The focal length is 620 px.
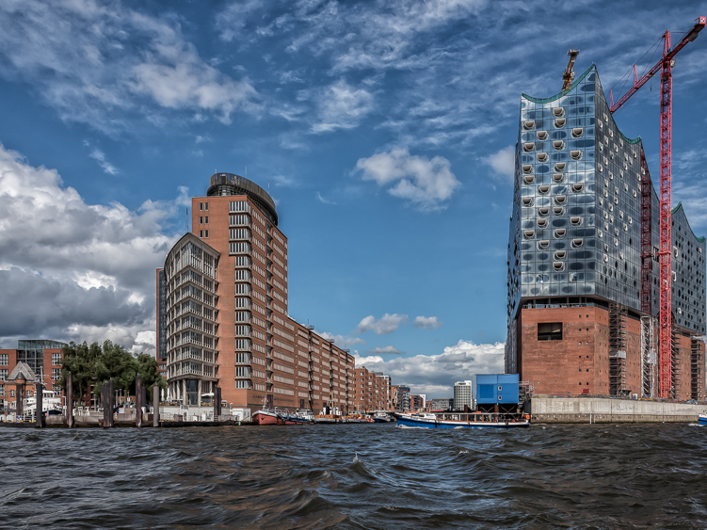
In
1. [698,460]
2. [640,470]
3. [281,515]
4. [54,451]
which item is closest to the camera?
[281,515]

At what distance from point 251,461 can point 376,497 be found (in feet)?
47.2

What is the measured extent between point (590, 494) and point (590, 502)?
1.62m

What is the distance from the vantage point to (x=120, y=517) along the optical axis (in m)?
17.8

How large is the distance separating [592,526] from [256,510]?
952 centimetres

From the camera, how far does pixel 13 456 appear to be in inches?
1510

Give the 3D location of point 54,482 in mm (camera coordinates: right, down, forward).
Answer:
(-11634, 8514, 25350)

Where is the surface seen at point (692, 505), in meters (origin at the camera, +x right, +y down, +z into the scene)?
(10.73, 7.62, 19.05)

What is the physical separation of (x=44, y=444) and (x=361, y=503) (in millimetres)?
39071

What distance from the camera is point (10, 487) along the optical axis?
78.6 feet

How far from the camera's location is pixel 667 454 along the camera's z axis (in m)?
37.5

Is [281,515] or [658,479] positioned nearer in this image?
[281,515]

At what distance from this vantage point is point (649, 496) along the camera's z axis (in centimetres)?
2086

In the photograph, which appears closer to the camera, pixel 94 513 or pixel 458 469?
pixel 94 513

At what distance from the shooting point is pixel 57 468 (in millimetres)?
30852

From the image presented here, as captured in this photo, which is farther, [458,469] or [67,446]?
[67,446]

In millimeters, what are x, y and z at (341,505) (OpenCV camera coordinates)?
(-349, 7423, 19293)

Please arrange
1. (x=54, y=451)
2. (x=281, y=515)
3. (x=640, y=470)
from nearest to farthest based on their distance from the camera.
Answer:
(x=281, y=515) → (x=640, y=470) → (x=54, y=451)

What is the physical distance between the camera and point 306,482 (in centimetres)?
2459

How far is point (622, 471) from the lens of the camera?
27.8m

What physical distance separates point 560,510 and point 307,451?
27.1 m

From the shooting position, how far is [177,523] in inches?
664

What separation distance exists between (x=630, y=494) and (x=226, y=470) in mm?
17571
